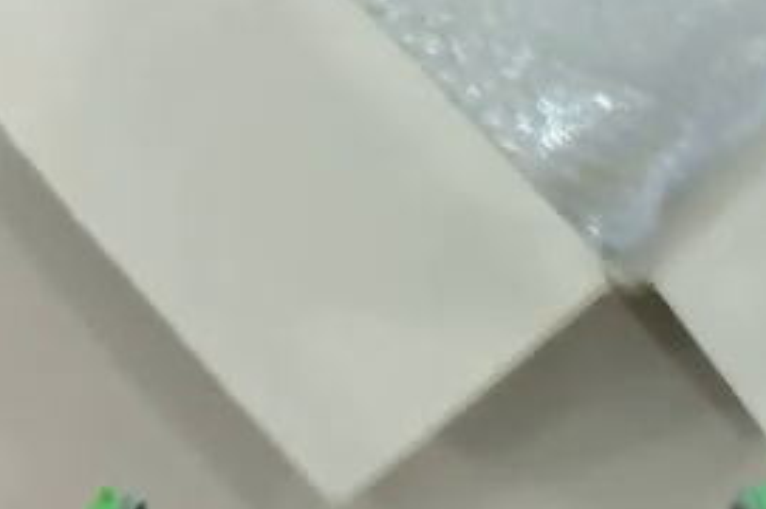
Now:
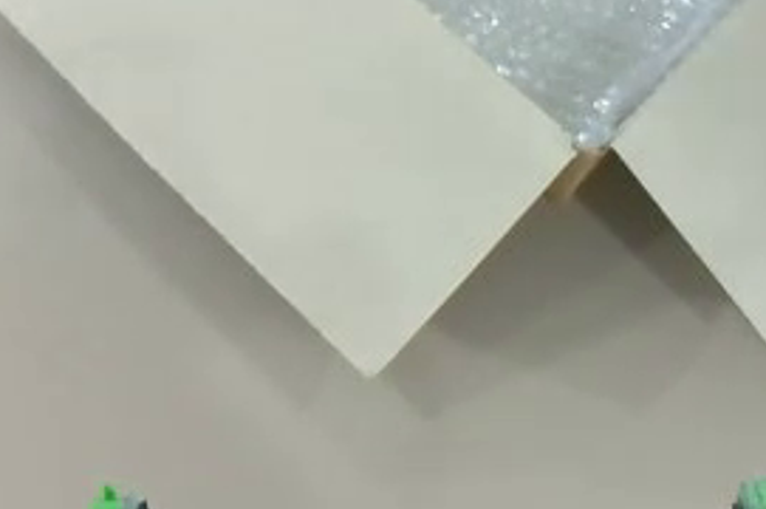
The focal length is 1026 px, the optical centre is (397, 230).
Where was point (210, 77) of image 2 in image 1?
[152, 133]
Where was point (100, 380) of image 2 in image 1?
[28, 459]
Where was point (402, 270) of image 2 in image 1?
[377, 400]
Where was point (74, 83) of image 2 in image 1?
out of view
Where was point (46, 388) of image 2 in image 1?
out of view
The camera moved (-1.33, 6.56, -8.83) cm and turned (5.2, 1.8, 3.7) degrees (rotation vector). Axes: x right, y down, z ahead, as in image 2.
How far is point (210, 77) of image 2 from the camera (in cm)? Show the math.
Match in image 1: (152, 133)
Lens distortion: small
With the camera's turn undone = (152, 133) rotated by (-5.2, -1.8, -3.7) degrees = (116, 243)
Parallax in y = 243 - 77 = 166 px
Pixels from centre = 243 - 230 = 13 px
Depth = (focal length · move down - pixels from centre · move ahead) / parallax = (1026 · 6.56 - 13 · (-8.83)) / 166 = (6730.56 - (-114.79)) / 166 = 6845.35 / 166 = 41.2 cm
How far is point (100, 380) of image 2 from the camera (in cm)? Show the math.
Match in image 1: (28, 459)
Lens distortion: too large to triangulate
Depth by eye ≈ 45.5 cm
